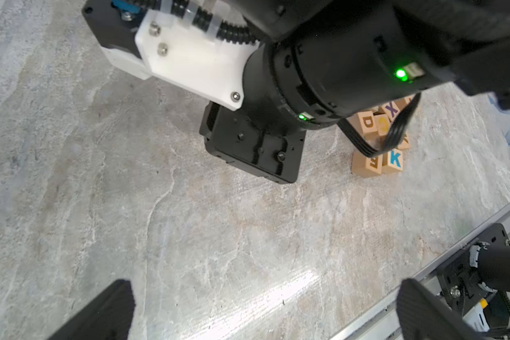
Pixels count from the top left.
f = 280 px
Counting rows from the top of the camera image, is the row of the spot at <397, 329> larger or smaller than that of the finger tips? larger
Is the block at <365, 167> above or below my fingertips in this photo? above
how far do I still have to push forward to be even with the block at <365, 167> about 10.2 inches
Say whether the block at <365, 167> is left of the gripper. no
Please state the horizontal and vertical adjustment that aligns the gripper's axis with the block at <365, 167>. 5.4 inches to the right; 5.0 inches down
